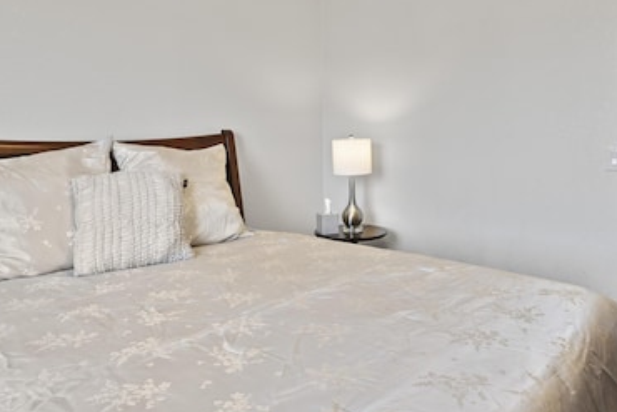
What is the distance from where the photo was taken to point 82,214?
1.96m

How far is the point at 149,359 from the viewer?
1179 mm

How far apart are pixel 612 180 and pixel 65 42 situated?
2.78m

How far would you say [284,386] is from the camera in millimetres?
1030

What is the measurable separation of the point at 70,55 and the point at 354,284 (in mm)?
1826

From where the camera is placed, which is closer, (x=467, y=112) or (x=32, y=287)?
(x=32, y=287)

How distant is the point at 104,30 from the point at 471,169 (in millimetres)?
2164

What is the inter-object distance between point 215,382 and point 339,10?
3078 mm

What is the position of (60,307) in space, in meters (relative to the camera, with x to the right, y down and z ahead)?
(-0.70, 0.28, 1.55)

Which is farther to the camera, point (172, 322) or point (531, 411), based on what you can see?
point (172, 322)

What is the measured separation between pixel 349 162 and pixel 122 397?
91.9 inches

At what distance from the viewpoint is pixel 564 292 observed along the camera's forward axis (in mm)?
1512

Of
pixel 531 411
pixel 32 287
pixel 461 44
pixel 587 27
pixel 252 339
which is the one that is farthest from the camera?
pixel 461 44

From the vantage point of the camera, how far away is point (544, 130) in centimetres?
255

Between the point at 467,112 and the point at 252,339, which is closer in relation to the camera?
the point at 252,339

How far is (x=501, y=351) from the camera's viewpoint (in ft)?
3.73

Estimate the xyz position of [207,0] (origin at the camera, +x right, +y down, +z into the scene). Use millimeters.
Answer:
(-606, -1253, 2960)

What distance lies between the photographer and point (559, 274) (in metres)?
2.58

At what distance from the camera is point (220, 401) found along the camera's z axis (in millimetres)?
989

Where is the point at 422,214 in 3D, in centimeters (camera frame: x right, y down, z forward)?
(75, 5, 319)

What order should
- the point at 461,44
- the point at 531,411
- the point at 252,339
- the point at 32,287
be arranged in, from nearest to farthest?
1. the point at 531,411
2. the point at 252,339
3. the point at 32,287
4. the point at 461,44

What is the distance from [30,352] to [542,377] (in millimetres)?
1130

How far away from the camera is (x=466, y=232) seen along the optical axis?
2.96 meters
